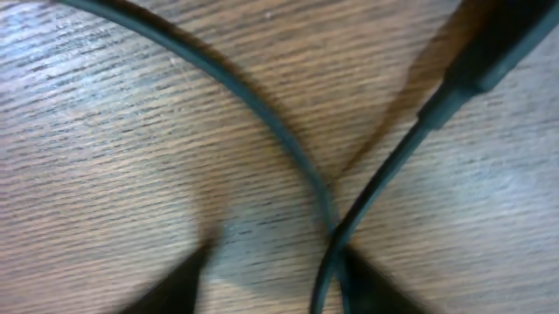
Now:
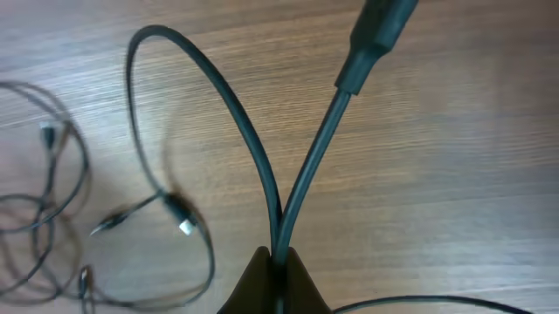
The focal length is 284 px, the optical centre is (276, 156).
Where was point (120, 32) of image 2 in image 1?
out of view
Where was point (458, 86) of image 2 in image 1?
out of view
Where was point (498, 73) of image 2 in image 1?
out of view
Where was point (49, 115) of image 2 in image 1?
out of view
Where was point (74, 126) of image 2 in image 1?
out of view
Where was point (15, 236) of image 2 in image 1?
out of view
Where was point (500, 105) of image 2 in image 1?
out of view
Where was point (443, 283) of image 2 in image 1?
out of view
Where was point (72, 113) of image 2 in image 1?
out of view
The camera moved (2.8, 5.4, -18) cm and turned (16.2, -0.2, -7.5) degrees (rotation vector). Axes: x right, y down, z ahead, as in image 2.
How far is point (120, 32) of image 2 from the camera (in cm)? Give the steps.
In image 1: out of view, so can't triangulate
Depth ≈ 24.6 cm
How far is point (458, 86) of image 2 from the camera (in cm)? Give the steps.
In image 1: out of view, so can't triangulate
Depth ≈ 24.1 cm
